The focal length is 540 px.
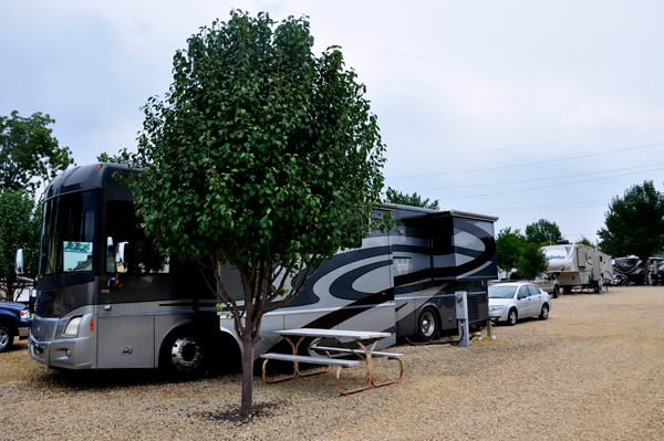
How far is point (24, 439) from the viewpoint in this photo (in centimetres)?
524

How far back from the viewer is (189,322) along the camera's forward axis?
26.0 feet

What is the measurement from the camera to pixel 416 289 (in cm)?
1173

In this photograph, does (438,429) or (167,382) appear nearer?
(438,429)

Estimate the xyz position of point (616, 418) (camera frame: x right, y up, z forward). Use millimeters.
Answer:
(2973, -2066, 5582)

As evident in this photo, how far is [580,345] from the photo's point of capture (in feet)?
35.7

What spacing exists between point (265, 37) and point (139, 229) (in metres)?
3.44

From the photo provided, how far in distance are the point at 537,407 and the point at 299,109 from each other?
4.24 m

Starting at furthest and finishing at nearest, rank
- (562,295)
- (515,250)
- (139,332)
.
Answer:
(515,250) > (562,295) > (139,332)

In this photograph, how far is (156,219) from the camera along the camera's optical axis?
5578mm

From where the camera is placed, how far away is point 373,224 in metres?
6.25

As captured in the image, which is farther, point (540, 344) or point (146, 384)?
point (540, 344)

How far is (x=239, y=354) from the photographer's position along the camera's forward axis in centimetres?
812

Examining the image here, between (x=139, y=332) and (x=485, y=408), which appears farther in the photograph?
(x=139, y=332)

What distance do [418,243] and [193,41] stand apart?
7.55 metres

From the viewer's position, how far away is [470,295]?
13.0m

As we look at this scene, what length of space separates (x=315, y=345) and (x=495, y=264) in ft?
20.6

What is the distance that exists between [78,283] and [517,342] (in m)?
9.11

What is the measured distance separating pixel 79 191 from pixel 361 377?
4934 millimetres

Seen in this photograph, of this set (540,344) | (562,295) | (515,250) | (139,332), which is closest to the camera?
(139,332)

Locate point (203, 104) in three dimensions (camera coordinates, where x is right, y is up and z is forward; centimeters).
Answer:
(-136, 123, 565)

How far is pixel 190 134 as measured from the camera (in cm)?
561

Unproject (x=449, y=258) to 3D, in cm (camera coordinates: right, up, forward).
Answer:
(265, -85, 1204)
